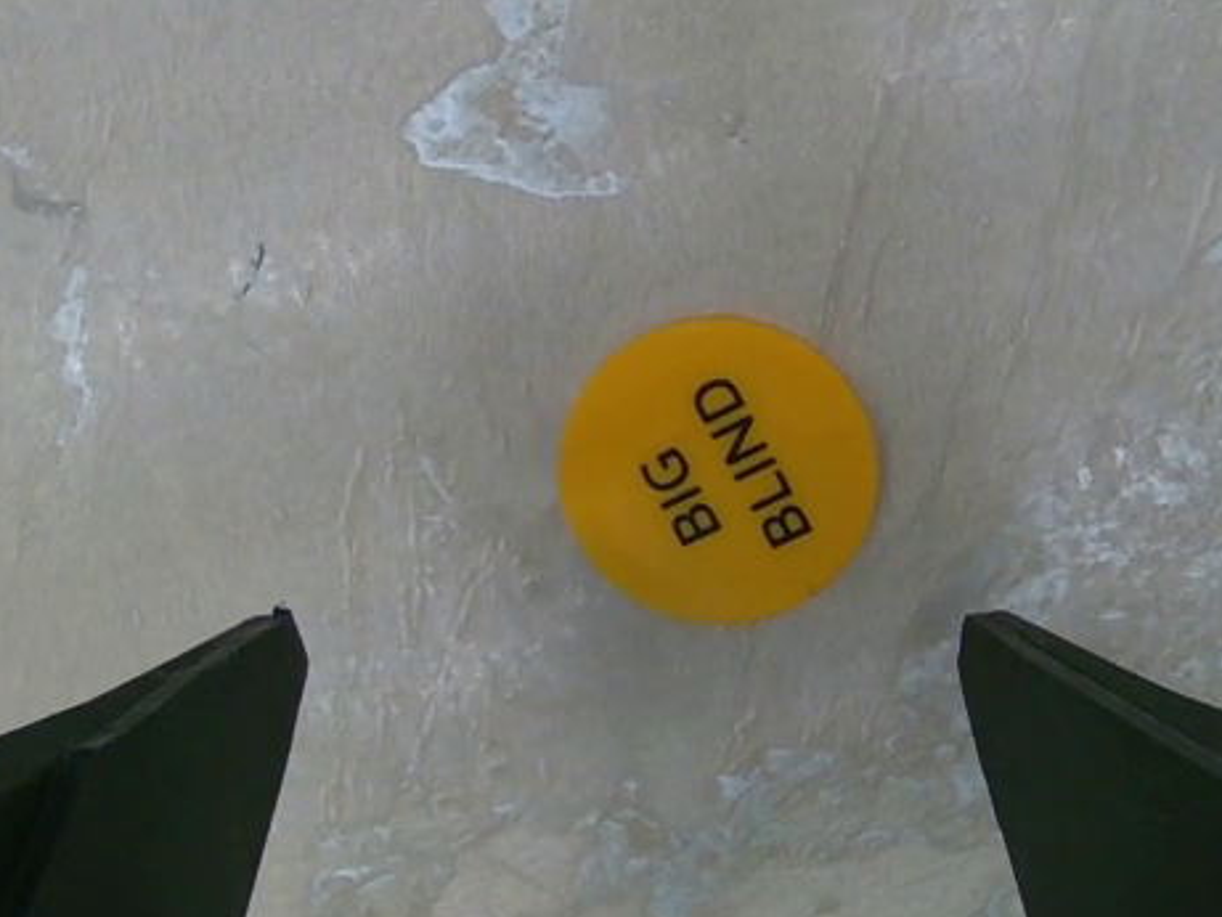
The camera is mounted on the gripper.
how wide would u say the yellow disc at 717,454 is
1.9 in
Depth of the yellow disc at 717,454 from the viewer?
7.0 in
